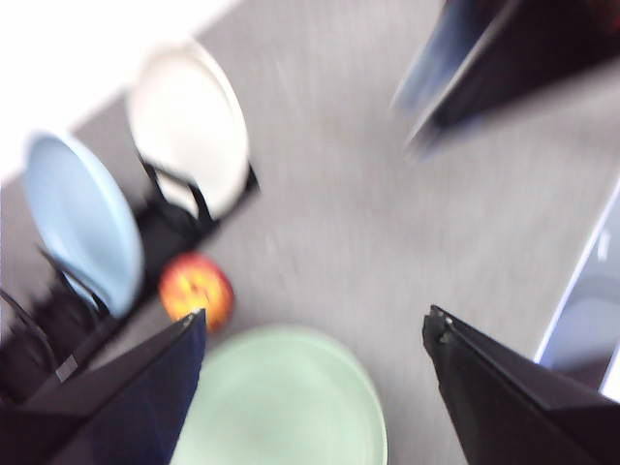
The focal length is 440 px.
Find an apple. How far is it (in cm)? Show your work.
Location: (196, 289)
Edges: (161, 278), (234, 303)
Size in the image = sqrt((234 - 161)^2 + (303 - 278)^2) = 77 px
Real size ≈ 7.7 cm
Depth = focal length * real size / size in the image = 440 * 7.7 / 77 = 44.0 cm
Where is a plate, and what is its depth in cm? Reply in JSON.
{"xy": [282, 401], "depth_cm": 41.1}
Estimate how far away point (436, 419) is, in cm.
37.8
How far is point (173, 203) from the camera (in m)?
0.56
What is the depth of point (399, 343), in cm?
42.3
